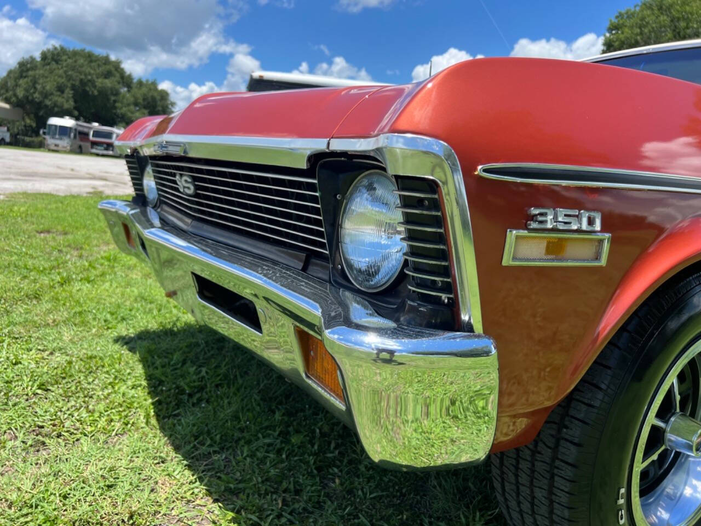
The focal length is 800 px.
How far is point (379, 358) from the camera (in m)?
1.600
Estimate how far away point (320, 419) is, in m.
2.617
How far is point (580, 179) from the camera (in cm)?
164.4
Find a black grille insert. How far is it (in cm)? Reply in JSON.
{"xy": [247, 201], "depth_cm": 226.1}
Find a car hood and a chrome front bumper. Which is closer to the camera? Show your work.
Car hood: at (278, 114), depth ≈ 203.6 cm
Chrome front bumper: at (366, 346), depth ≈ 161.1 cm
Compare the depths: 161.1 < 203.6
Answer: chrome front bumper
